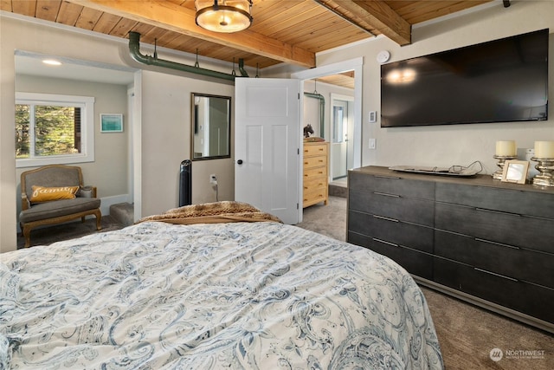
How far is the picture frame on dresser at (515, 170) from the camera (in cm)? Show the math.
Edges: (503, 169), (527, 173)
True size ~ 18.5 cm
Size in the image = sqrt((527 - 503)**2 + (173 - 169)**2) = 24 px
Focal length ~ 310 px
Distance = focal length * true size / size in the image = 310 * 18.5 / 24 = 239.0 cm
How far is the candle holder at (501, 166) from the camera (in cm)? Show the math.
Edges: (500, 156), (500, 180)
True size ~ 18.9 cm
Size in the image = 180 - 156 = 24 px
Distance = focal length * true size / size in the image = 310 * 18.9 / 24 = 244.1 cm
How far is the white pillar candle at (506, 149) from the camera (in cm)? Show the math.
Edges: (495, 148), (516, 148)
True size ~ 16.8 cm
Size in the image = 516 - 495 = 21 px
Distance = focal length * true size / size in the image = 310 * 16.8 / 21 = 248.0 cm
